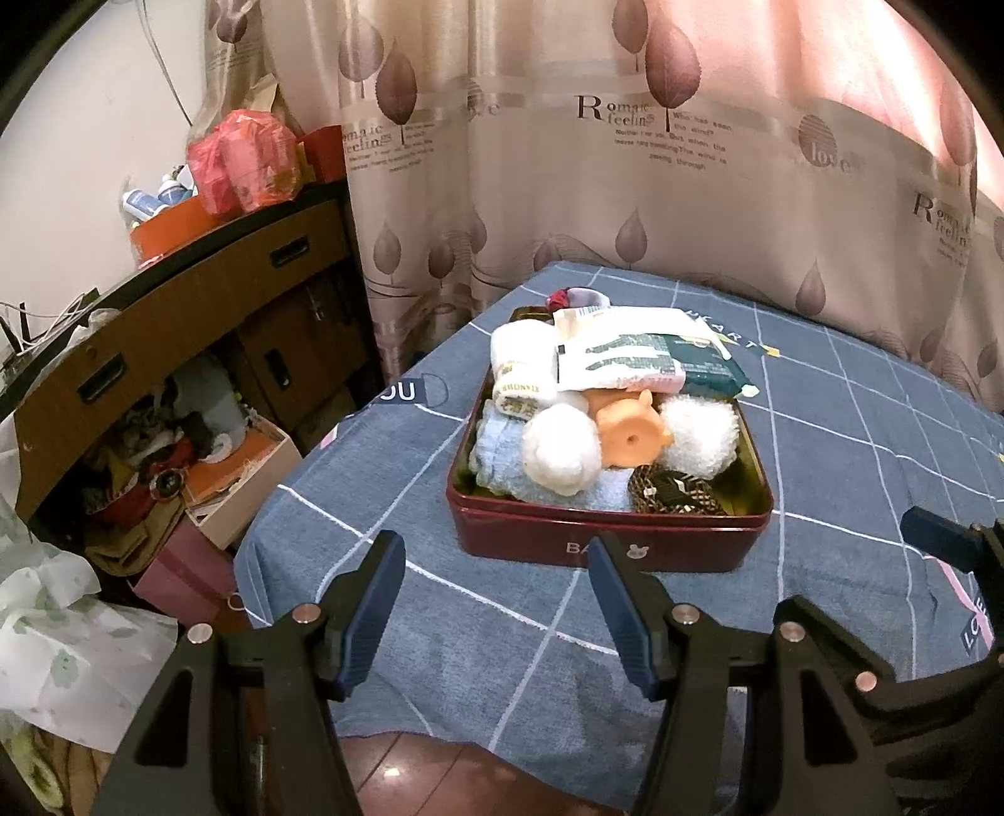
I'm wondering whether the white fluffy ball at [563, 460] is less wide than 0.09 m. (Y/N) Y
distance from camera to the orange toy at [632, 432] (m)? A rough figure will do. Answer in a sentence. It's roughly 0.21 m from the lens.
